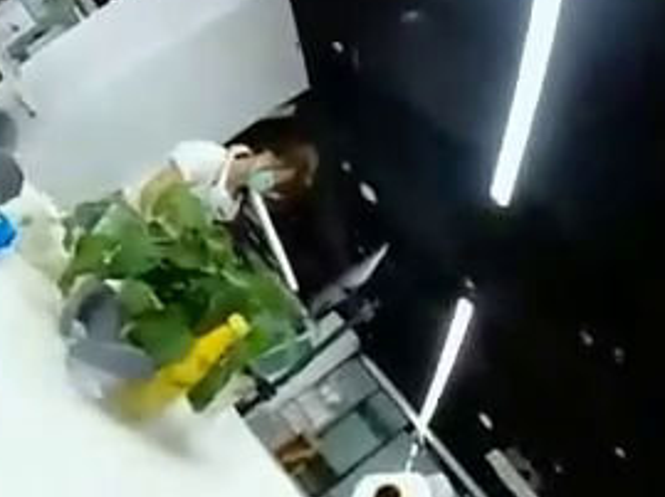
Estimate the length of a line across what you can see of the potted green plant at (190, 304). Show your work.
True size ≈ 34.9 cm
Edge pixels: (90, 204), (249, 363)
Apparent size = sqrt((249 - 90)^2 + (363 - 204)^2) = 225 px
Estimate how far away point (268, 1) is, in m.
3.106
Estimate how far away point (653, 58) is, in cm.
161.1
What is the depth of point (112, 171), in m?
3.305
